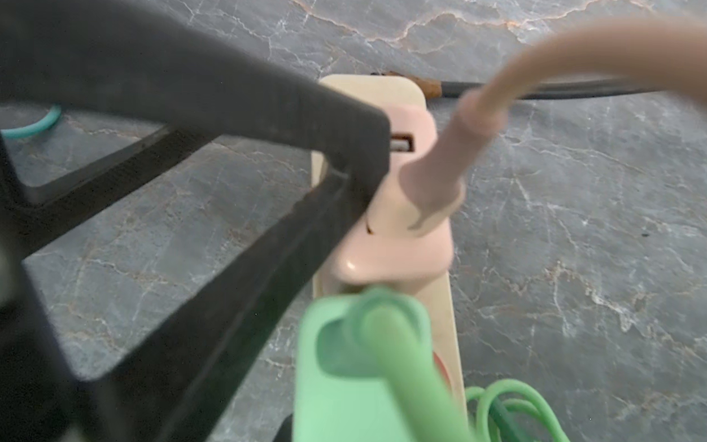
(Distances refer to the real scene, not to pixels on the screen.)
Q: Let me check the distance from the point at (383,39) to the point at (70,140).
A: They're about 15.2 centimeters apart.
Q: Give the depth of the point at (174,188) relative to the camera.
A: Around 16.4 centimeters.
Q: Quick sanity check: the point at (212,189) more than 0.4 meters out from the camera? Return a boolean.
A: false
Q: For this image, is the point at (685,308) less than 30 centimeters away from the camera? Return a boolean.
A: true
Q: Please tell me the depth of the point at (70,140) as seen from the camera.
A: 16.9 centimeters, roughly.
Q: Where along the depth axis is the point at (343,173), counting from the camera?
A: It's roughly 7.0 centimeters from the lens.
